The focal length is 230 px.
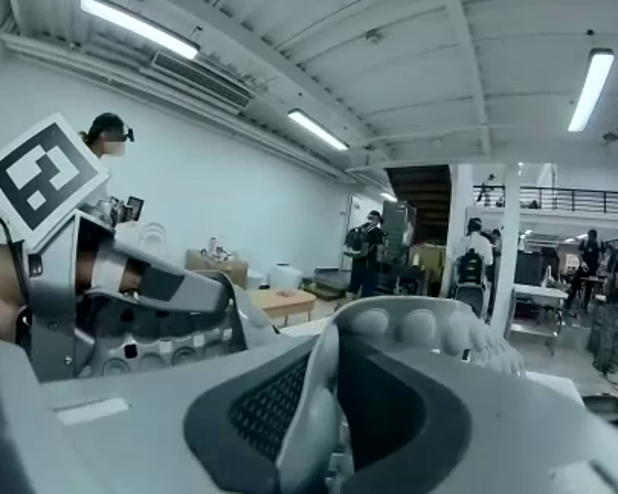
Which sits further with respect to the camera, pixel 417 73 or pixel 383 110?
pixel 383 110

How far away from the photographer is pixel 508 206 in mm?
2373

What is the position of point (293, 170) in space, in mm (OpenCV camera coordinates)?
(-293, -1372, 3979)

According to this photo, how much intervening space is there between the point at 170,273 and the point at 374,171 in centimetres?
467.5

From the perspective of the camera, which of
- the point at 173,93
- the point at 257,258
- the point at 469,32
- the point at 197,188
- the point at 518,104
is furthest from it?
the point at 257,258

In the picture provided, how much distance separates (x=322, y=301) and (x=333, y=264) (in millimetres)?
1519

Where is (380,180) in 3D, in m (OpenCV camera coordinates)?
(1.519, -1.413, 4.594)

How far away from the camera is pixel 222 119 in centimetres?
257.9

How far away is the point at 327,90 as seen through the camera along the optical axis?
2.26 m

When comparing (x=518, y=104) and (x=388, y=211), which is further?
(x=388, y=211)

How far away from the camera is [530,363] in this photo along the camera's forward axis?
169.6 centimetres

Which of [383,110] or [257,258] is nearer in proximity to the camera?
[383,110]

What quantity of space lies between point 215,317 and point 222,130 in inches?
133.97

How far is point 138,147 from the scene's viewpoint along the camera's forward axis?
231.2cm

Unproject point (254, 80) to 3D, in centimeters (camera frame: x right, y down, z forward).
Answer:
(-68.7, -188.4, 223.3)

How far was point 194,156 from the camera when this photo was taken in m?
2.81

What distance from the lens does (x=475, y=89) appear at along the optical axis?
4.788 ft

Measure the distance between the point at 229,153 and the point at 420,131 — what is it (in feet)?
8.68

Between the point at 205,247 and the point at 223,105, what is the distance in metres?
1.89

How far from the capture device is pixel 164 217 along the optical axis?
2.72 m

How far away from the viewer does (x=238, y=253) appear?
323.0 centimetres

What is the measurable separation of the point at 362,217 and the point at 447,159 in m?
2.60

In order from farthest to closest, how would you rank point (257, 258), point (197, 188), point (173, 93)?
point (257, 258) → point (197, 188) → point (173, 93)
